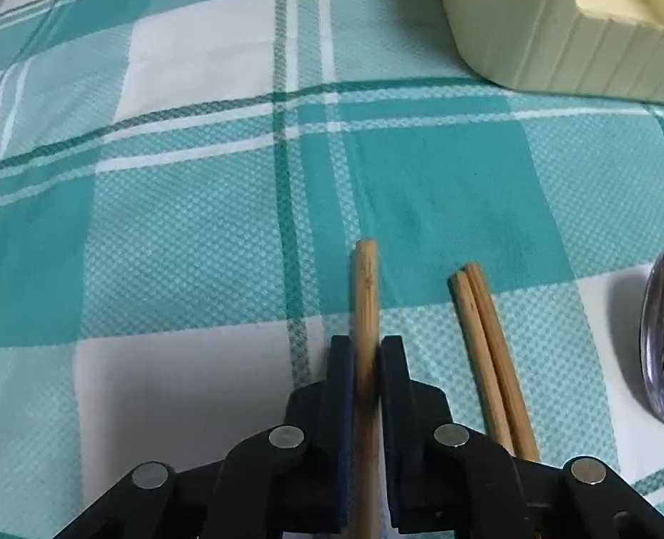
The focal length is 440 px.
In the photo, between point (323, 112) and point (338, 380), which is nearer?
point (338, 380)

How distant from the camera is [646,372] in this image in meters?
0.11

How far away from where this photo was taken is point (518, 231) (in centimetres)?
14.2

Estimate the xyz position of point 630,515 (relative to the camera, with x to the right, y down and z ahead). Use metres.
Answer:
(0.050, 0.044, 0.054)

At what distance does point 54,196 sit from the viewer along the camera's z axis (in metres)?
0.16

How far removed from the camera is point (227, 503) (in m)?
0.07

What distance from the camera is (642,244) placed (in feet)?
0.45

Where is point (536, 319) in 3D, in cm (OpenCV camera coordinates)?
(6.5, 1.7, 13.0)

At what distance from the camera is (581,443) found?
114 millimetres

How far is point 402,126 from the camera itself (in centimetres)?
16.1

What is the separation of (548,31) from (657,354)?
0.12 metres

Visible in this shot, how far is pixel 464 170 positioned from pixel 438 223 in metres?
0.02

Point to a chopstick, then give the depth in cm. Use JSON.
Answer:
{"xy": [364, 294], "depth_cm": 13.3}

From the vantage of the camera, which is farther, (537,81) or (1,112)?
(1,112)

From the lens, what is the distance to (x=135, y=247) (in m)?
0.15

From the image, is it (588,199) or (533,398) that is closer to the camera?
(533,398)

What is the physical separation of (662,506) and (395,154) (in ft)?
0.53

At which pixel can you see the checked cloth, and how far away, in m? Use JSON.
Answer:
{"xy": [152, 136], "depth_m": 0.167}

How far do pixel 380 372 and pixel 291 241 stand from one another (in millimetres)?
55
